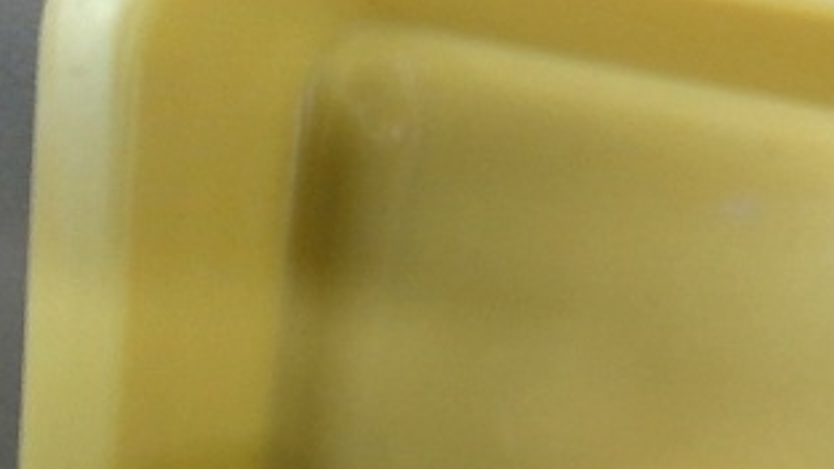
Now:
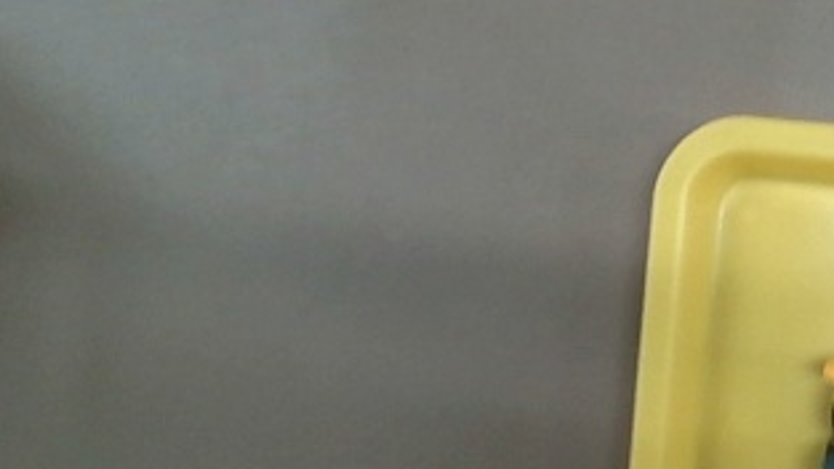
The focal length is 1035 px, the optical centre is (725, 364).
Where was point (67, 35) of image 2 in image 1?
out of view
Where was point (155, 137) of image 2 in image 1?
out of view
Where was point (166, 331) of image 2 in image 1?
out of view
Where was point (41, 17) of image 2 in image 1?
out of view
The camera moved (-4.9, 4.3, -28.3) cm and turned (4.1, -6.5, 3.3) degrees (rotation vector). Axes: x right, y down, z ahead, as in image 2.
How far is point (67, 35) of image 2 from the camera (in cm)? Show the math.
Same point in image 1: out of view, so can't triangulate
Depth ≈ 48.8 cm
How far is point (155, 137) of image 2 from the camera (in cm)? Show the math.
Same point in image 1: out of view, so can't triangulate
Depth ≈ 48.9 cm
